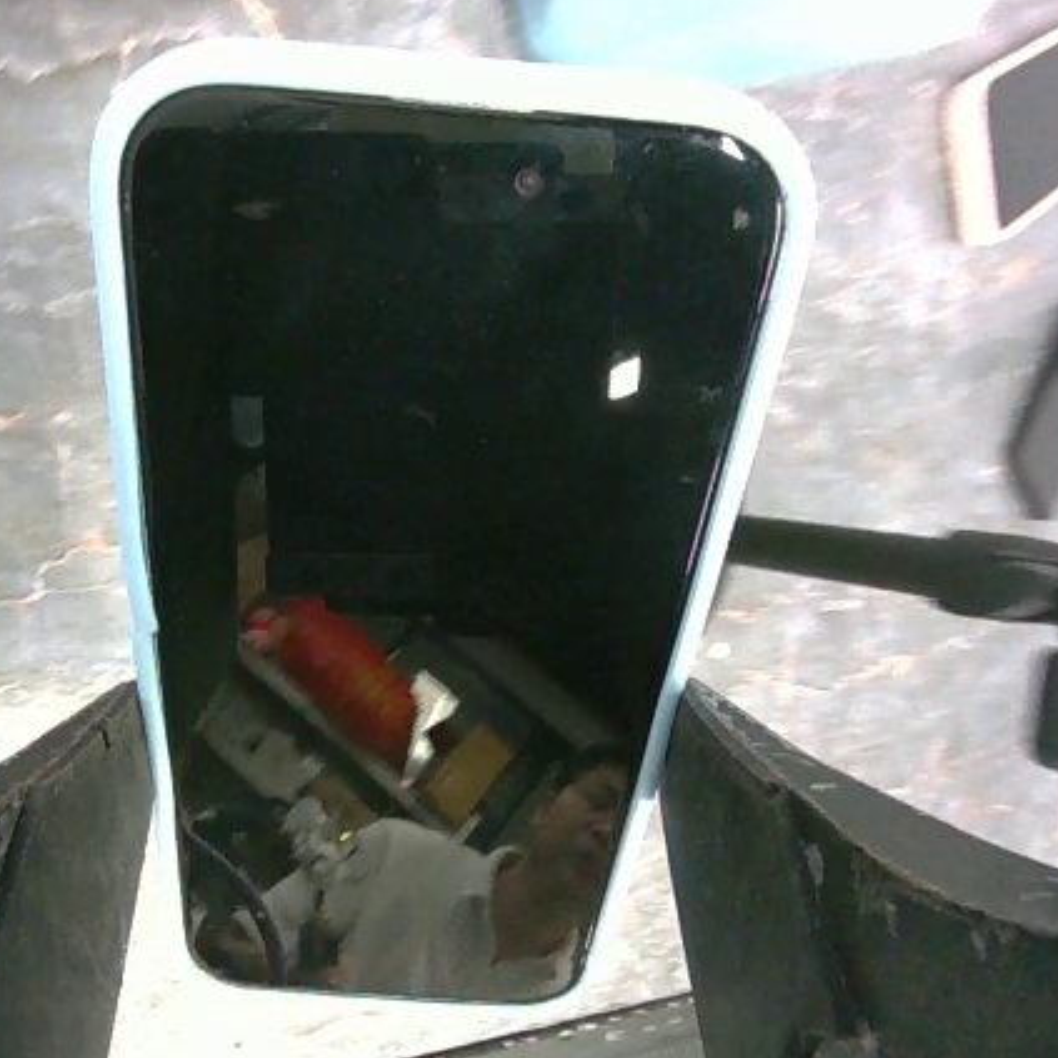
Input: Could you tell me the width of the phone at column 448, row 316 in centimetres?
Output: 7.5
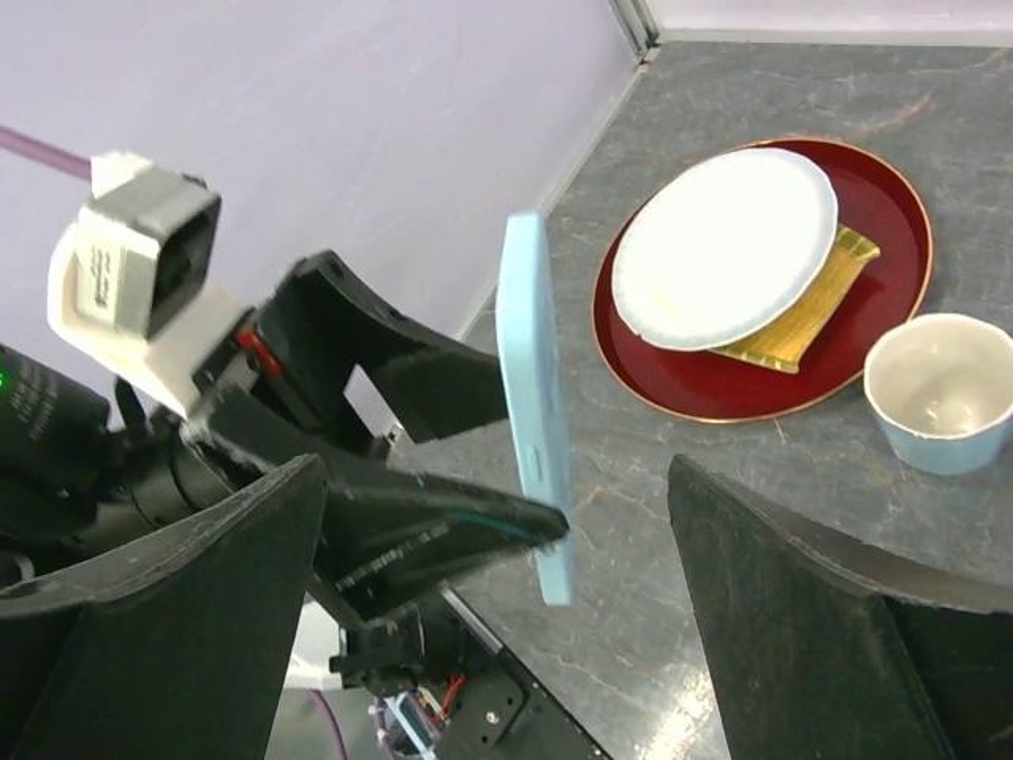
Input: Could you tell me the width of the white plate at column 733, row 241 in centimetres?
Output: 20.4
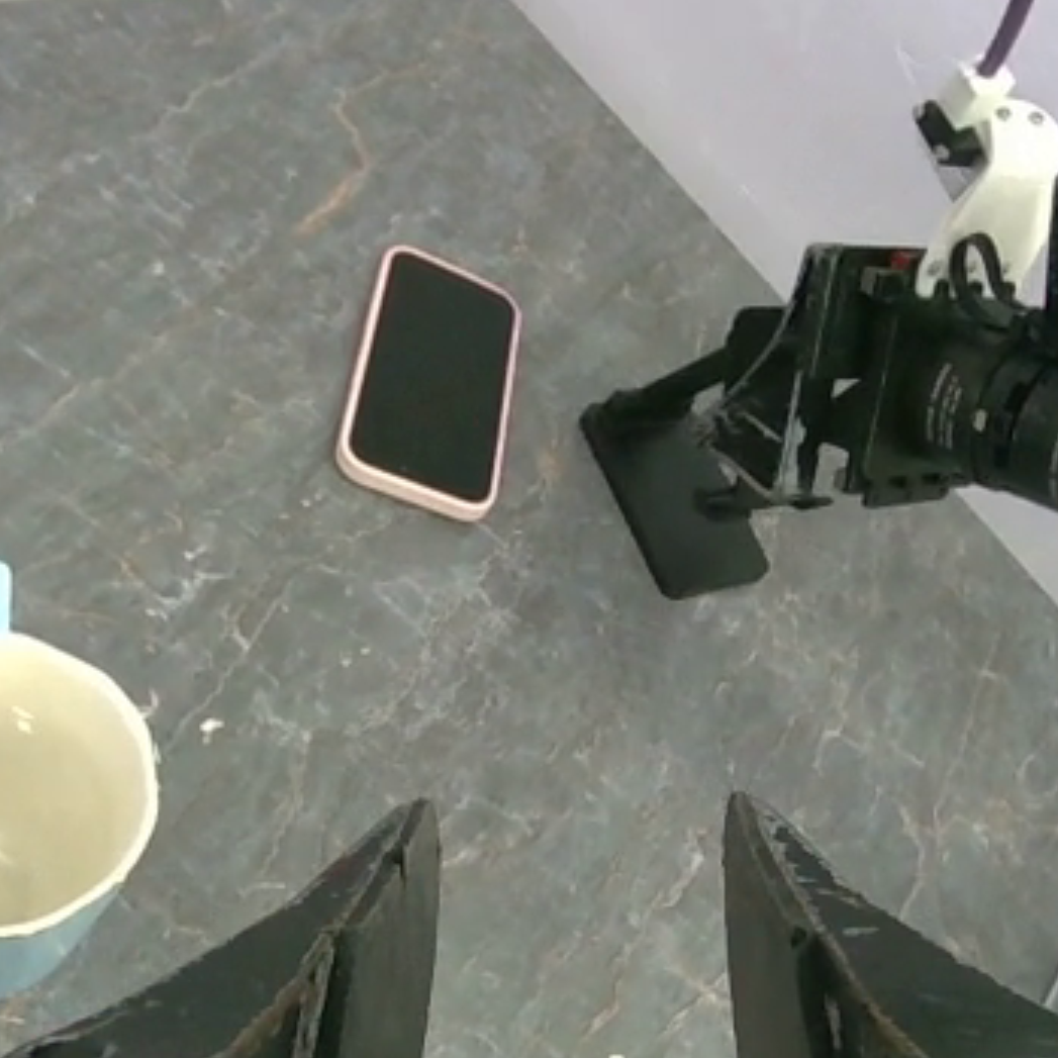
Input: Could you tell me the width of the pink phone at column 425, row 428 in centimetres?
Output: 7.6
